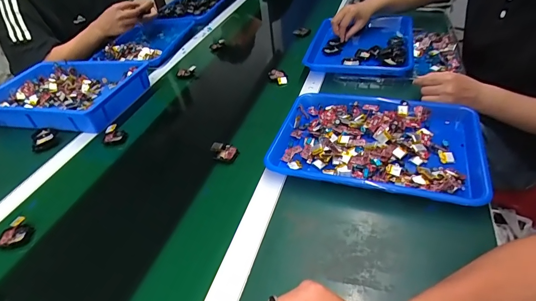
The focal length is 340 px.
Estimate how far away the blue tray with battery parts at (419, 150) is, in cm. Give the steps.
Opposite edges: (268, 149), (492, 188)
True size ≈ 40.0 cm
Apparent size = √((492 − 268)² + (188 − 149)²) = 227 px
Distance from the camera = focal length × true size ÷ apparent size = 340 × 40.0 ÷ 227 = 59.9 cm
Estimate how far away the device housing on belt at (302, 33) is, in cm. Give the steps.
Opposite edges: (292, 32), (310, 32)
True size ≈ 5.8 cm
Apparent size = 310 − 292 = 18 px
Distance from the camera = focal length × true size ÷ apparent size = 340 × 5.8 ÷ 18 = 109.6 cm
